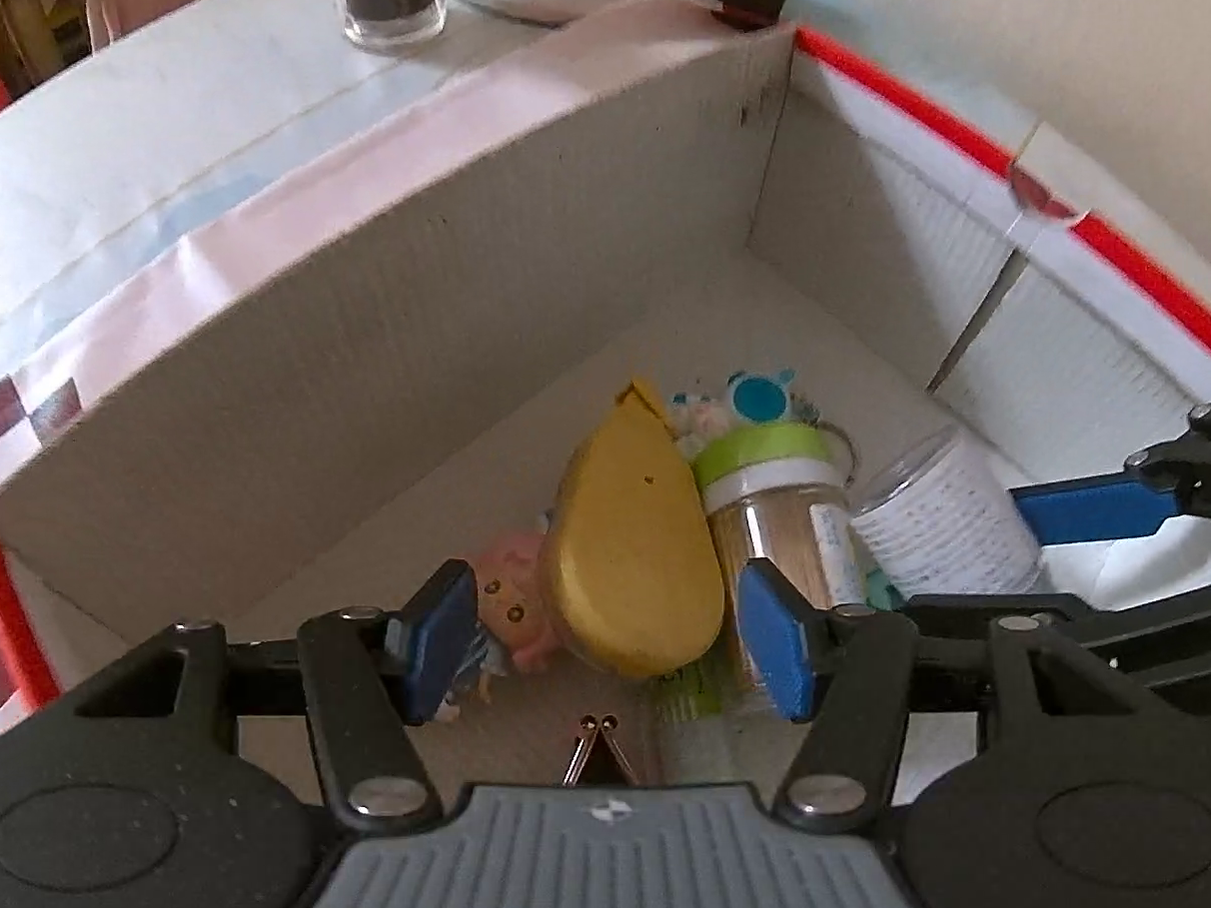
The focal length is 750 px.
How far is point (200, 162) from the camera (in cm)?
31.1
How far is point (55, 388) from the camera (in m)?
0.239
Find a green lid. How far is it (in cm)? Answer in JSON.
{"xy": [774, 441], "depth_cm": 20.7}
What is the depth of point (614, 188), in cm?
21.8
